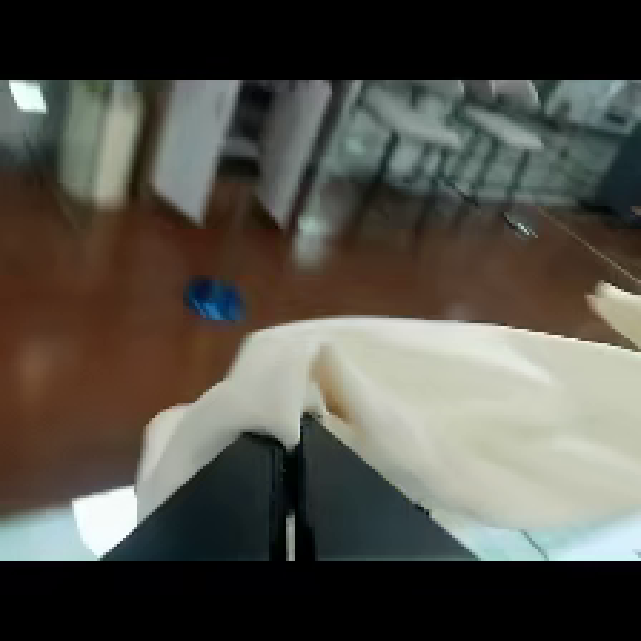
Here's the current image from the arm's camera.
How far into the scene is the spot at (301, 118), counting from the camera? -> 255 cm
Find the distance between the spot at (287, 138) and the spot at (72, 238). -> 93 cm
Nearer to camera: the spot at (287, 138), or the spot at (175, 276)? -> the spot at (175, 276)
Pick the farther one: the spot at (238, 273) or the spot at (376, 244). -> the spot at (376, 244)
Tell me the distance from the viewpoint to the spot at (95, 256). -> 211 cm
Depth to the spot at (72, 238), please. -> 214 cm
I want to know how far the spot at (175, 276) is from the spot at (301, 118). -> 82 cm
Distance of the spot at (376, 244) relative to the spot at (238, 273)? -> 85 cm
